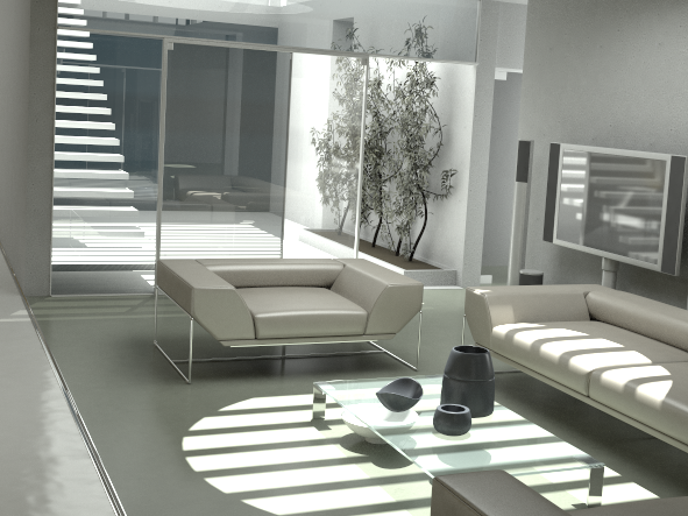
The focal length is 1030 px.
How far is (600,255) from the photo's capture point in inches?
288

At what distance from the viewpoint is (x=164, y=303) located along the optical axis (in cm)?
834

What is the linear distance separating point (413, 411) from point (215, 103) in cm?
433

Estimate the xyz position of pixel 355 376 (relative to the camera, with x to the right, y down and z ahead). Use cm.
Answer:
(7, 73, 640)

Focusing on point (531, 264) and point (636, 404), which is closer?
point (636, 404)

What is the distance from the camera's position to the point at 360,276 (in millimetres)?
6795

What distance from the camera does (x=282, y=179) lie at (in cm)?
891

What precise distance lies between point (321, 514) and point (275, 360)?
8.21 ft

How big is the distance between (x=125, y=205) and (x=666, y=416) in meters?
5.18

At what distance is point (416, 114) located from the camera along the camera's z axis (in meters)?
9.90

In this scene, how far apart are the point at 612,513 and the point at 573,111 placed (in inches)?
205

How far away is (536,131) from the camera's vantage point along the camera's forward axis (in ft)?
27.9

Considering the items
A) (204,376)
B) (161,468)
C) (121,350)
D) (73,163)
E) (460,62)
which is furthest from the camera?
(460,62)

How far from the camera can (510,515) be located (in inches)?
111

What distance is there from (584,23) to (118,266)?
4.21 metres

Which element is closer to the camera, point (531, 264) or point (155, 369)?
point (155, 369)

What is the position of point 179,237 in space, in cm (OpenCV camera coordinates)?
(-136, -18, 867)

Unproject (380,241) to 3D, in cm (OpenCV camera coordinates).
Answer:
(41, -18, 1156)

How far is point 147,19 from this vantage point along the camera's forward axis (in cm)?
833

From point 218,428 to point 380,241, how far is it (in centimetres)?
643

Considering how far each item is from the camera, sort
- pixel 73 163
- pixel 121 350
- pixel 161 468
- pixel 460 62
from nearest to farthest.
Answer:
1. pixel 161 468
2. pixel 121 350
3. pixel 73 163
4. pixel 460 62

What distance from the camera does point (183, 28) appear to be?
8.45 metres
